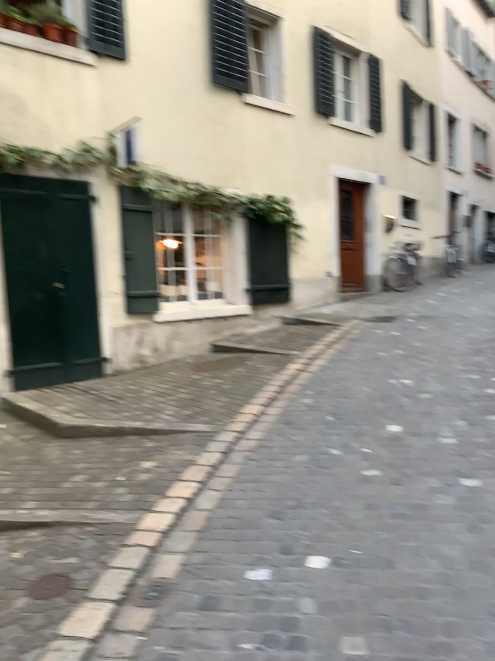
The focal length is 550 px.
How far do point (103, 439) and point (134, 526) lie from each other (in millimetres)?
1497

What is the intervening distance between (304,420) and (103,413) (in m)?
1.77

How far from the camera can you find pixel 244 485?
3.36m

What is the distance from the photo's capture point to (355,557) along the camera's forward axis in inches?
98.5

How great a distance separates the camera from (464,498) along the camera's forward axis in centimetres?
291

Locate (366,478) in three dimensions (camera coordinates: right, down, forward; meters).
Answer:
(0.70, 0.88, 3.27)

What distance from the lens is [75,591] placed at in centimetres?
240

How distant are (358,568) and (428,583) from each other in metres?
0.30

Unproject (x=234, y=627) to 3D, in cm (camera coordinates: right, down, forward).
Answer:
(-5, 116, 215)

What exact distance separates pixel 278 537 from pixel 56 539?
45.1 inches

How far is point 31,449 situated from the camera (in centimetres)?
427

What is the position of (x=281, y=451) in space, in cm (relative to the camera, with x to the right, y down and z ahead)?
(22, 84, 380)

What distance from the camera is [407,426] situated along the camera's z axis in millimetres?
3984

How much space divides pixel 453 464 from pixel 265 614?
1629 millimetres

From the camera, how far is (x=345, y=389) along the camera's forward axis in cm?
498

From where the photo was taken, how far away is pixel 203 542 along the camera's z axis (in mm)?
2771

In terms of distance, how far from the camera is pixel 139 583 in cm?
247
